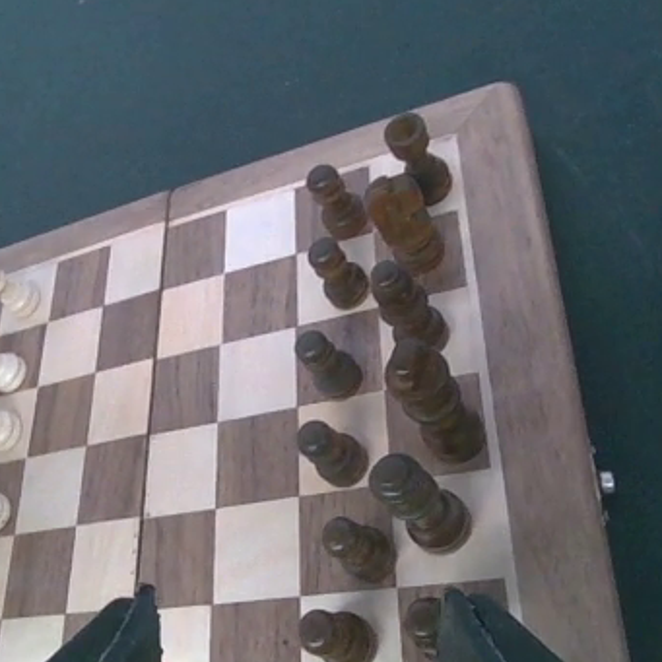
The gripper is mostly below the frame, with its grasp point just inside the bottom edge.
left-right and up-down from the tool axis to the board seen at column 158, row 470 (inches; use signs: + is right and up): (-1.8, -2.9)
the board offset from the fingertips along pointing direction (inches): 5.9
